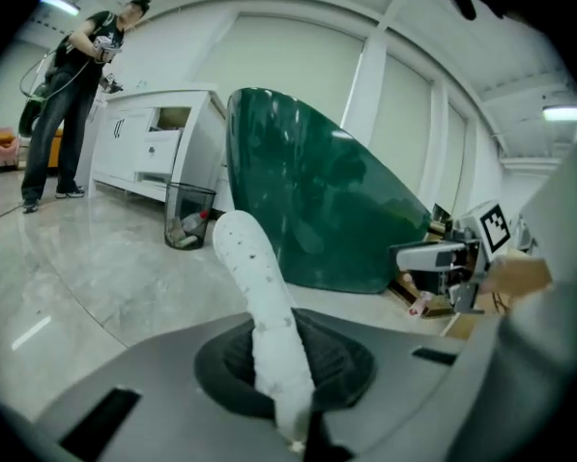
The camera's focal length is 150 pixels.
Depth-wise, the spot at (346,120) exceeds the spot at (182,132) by 53.2 cm.
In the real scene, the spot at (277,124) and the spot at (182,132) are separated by 56.2 cm, point to point.
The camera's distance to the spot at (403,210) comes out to 52.2 cm.
